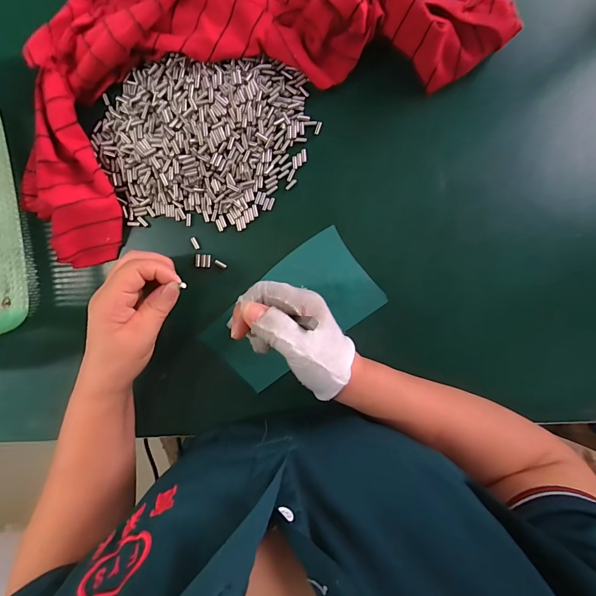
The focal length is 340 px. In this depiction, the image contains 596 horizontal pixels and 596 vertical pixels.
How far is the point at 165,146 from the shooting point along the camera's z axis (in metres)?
0.339

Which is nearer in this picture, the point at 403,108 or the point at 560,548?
the point at 560,548

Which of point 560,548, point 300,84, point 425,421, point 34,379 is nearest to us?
point 560,548

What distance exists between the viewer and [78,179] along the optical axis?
35.1 centimetres

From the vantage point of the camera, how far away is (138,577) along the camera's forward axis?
199 mm

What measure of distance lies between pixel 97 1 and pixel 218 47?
0.136 metres

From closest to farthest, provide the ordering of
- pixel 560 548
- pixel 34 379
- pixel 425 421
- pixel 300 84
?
1. pixel 560 548
2. pixel 425 421
3. pixel 300 84
4. pixel 34 379

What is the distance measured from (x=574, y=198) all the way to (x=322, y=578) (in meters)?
0.405

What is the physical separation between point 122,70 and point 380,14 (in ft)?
0.848

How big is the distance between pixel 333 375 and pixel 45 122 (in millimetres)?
364

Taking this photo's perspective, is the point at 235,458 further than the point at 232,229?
No

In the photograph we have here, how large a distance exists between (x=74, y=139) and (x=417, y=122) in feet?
1.147

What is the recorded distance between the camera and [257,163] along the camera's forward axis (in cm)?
35.0

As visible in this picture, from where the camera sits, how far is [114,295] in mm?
288

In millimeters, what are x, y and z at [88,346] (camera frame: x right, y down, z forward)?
(-180, 41, 298)

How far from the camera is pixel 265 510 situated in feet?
0.671

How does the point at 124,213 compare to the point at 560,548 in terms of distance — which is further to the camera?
the point at 124,213

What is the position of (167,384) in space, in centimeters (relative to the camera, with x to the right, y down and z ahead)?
(-14.3, 9.4, 38.3)

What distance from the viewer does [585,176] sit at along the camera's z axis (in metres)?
0.342

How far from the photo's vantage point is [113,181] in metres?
0.357

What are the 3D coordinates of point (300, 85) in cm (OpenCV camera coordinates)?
(0.2, -22.0, 34.5)

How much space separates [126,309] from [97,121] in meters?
0.215

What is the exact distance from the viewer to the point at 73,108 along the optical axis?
13.32 inches
